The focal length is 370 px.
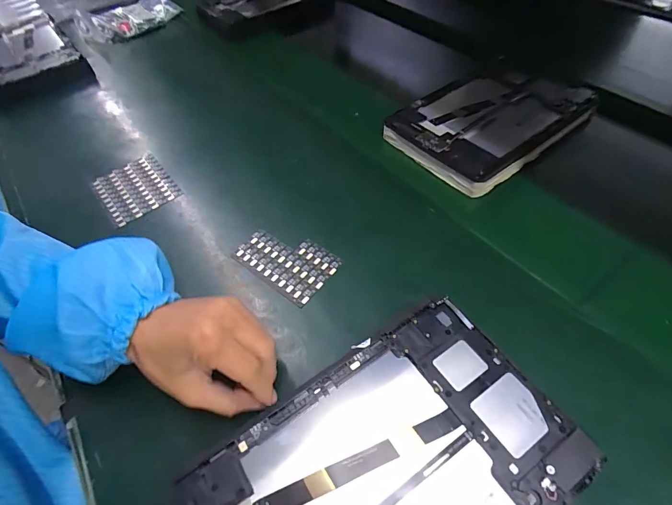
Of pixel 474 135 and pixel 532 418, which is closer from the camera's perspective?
pixel 532 418

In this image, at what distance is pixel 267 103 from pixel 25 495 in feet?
1.695

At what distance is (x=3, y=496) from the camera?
24.9cm

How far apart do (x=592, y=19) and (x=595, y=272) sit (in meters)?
0.783

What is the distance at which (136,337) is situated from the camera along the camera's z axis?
0.265 meters

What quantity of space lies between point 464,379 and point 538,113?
36.7 cm

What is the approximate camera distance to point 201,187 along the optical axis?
28.32 inches

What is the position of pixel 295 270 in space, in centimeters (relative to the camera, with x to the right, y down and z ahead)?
(-3.9, 1.7, 36.7)

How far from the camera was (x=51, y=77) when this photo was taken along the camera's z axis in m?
0.616

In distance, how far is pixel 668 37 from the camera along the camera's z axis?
0.713 m

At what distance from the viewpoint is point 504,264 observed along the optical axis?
356 millimetres

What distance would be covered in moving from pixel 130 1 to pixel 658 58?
1089mm

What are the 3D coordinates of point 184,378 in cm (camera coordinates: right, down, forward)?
(-10.5, 8.7, 26.0)

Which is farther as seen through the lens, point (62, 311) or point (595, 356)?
point (595, 356)

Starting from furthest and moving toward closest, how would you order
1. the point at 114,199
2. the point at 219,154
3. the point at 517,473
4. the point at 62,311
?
the point at 219,154 > the point at 114,199 > the point at 62,311 > the point at 517,473

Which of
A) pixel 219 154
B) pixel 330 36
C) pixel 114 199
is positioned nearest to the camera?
pixel 114 199

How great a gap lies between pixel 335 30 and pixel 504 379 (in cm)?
73.9

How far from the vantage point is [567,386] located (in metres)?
0.295

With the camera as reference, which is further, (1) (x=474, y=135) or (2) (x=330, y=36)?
(2) (x=330, y=36)

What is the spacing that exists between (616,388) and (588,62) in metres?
0.859

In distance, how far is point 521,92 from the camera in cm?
49.7

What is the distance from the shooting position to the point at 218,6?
0.718 metres

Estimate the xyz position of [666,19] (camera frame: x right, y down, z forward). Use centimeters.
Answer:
(63.1, -44.4, 71.4)
